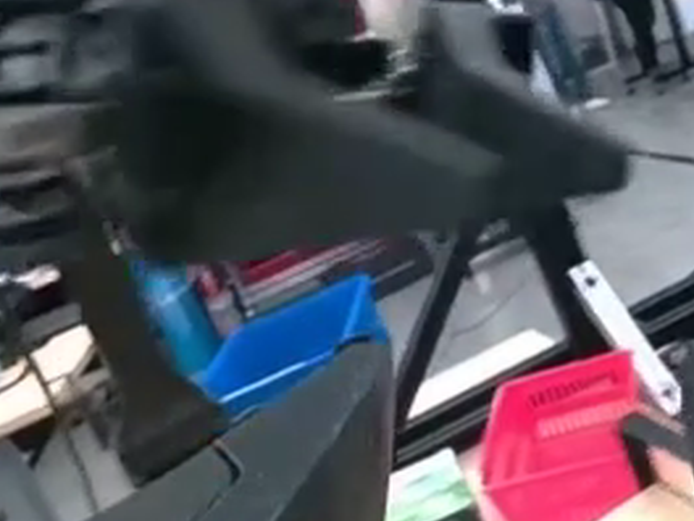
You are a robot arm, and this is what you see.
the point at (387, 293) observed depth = 3.84 metres
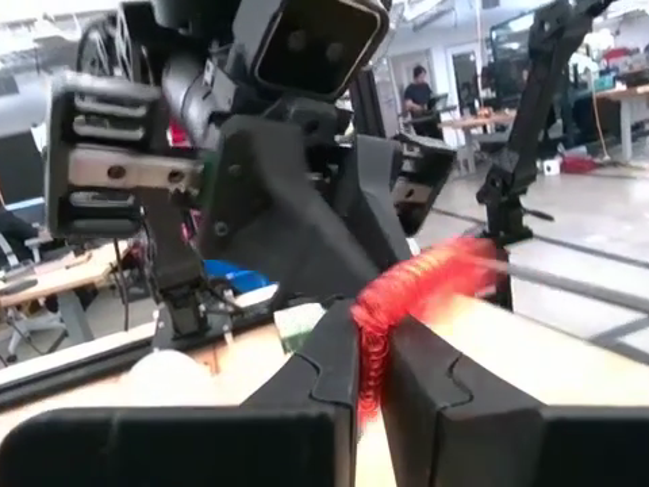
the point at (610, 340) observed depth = 1.84 metres
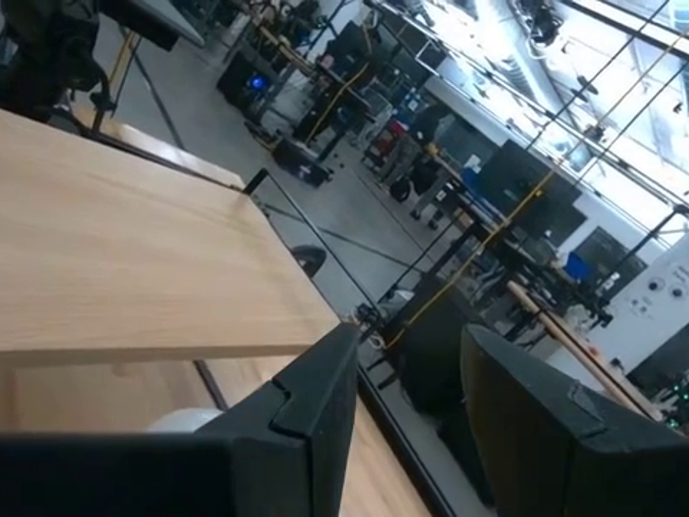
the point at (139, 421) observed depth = 0.38 metres
